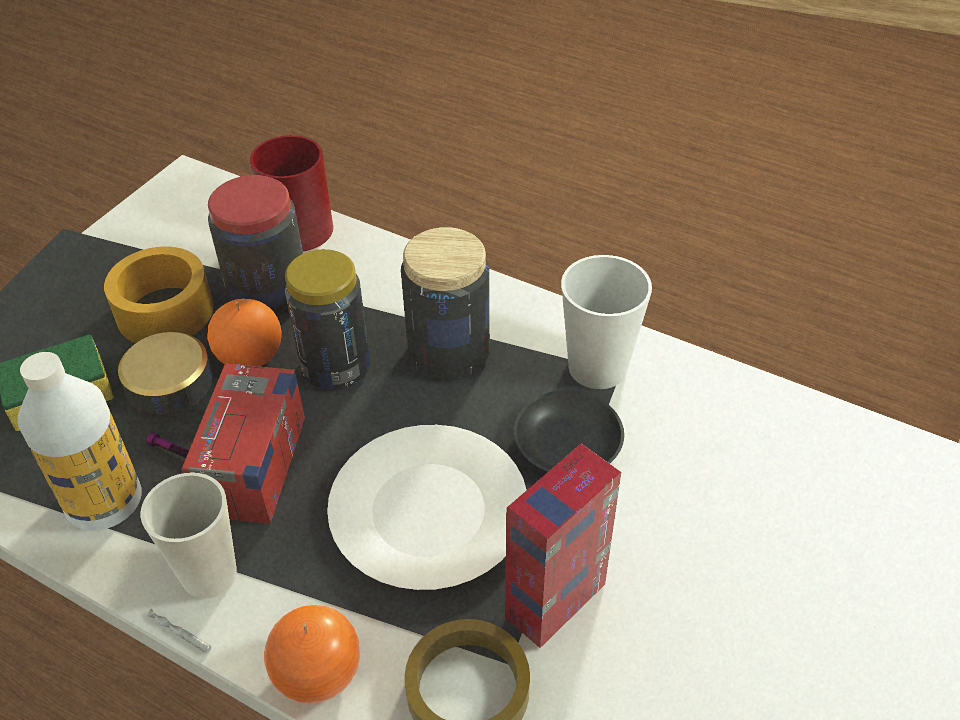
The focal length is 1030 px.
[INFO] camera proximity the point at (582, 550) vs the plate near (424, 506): The point at (582, 550)
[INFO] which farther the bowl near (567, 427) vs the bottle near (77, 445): The bowl
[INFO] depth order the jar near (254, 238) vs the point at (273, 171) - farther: The point at (273, 171)
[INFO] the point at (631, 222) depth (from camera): 2479 millimeters
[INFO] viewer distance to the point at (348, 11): 3199 millimeters
